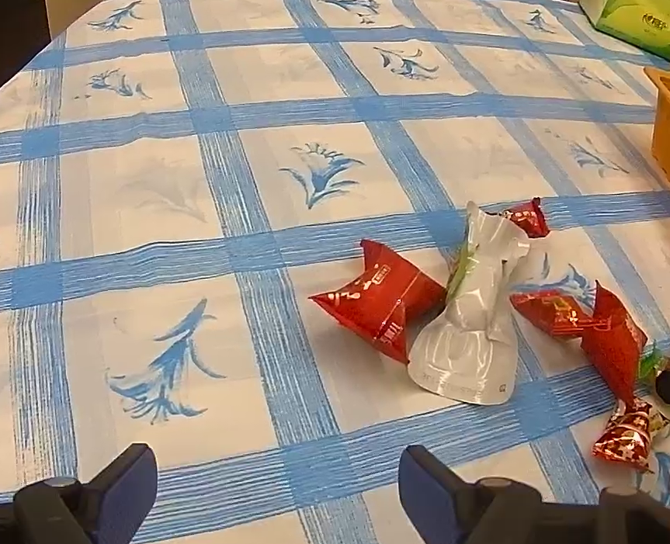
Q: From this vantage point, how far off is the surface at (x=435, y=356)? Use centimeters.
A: 25.9 cm
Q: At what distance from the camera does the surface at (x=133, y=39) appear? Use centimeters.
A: 42.5 cm
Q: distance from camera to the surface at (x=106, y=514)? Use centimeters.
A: 9.5 cm
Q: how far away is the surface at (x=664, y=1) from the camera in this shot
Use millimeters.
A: 580 mm
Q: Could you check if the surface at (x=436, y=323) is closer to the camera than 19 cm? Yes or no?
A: no
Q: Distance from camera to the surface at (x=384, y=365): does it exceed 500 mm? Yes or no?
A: no
